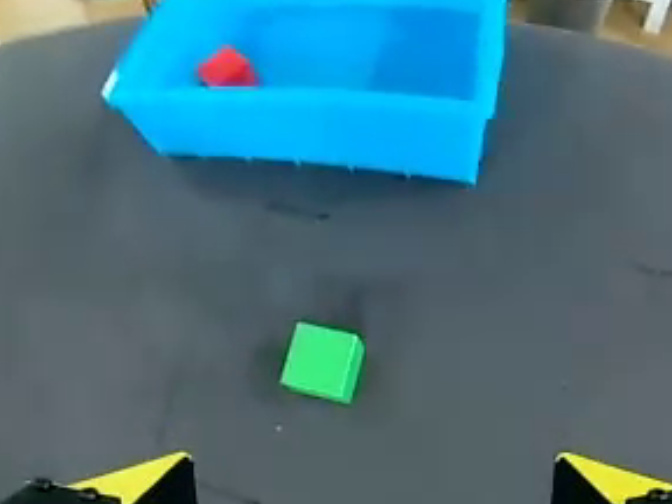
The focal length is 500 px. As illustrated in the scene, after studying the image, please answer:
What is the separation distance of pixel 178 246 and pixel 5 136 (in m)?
0.27

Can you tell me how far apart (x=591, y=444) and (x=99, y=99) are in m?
0.43

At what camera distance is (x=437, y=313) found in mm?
243

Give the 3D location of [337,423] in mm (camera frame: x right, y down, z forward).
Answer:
(-1, 84, 232)

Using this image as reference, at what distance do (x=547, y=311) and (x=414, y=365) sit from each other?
0.07m

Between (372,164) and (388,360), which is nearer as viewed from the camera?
(388,360)

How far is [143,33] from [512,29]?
9.96 inches

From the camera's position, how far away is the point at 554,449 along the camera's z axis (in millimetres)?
204

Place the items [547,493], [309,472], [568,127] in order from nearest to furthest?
[547,493] → [309,472] → [568,127]

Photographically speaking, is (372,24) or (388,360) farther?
(372,24)

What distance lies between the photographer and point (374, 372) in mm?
238

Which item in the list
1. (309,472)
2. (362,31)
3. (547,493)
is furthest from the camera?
(362,31)

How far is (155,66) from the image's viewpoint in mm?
302

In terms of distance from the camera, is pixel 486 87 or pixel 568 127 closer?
pixel 486 87

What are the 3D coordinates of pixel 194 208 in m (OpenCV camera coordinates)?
(-0.089, -0.028, 0.302)

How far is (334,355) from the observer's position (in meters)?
0.22

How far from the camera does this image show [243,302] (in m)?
0.27

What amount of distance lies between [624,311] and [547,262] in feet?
0.16

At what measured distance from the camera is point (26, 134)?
15.11 inches

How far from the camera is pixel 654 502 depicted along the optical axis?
2.58 inches

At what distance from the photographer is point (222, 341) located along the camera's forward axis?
262 millimetres

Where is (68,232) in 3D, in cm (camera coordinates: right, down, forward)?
(-19.4, -1.7, 32.1)
